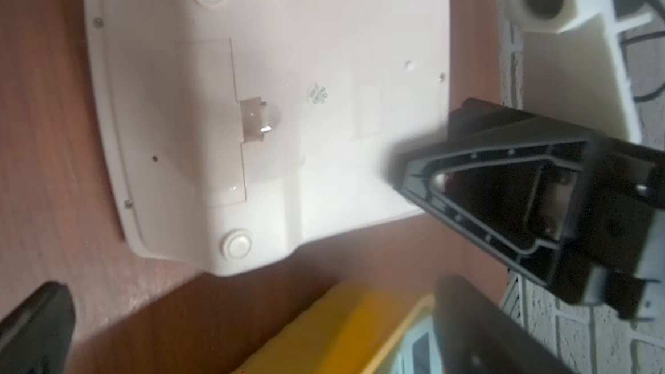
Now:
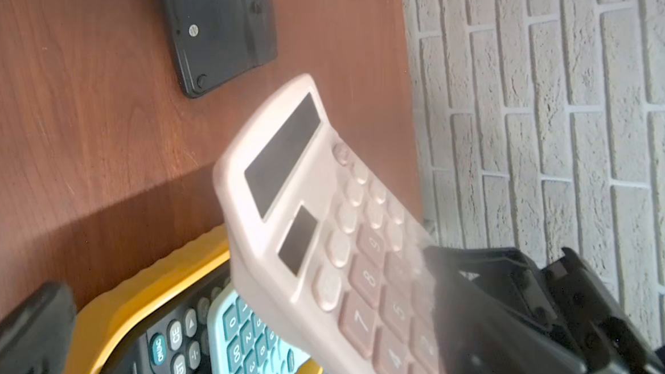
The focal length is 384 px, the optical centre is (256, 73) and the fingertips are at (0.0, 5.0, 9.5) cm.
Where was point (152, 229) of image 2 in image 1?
[224, 320]
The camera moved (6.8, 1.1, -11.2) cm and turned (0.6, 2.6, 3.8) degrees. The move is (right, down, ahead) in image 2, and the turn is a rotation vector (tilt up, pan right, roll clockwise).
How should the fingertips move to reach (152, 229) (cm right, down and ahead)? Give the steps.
In image 1: (224, 320)
Lens distortion: small
Corrected for the turn = (224, 320) rotated by (-0.6, -2.6, -3.8) degrees = (223, 329)
Disparity in y = 329 - 229 = 100 px
Pixels from centre = 329 - 73 = 256 px
Depth = (focal length * move down - pixels from centre * move ahead) / disparity = (384 * 1.1 - 256 * (-11.2)) / 100 = (422.4 - (-2867.2)) / 100 = 3289.6 / 100 = 32.9 cm
Right of the camera ≈ -8.9 cm
Down from the camera ≈ 12.5 cm
Offset = (right, down, depth) - fingertips = (-8.9, 12.5, 32.9) - (0.0, 5.0, 9.5) = (-8.9, 7.5, 23.4) cm
Between the fingers? no
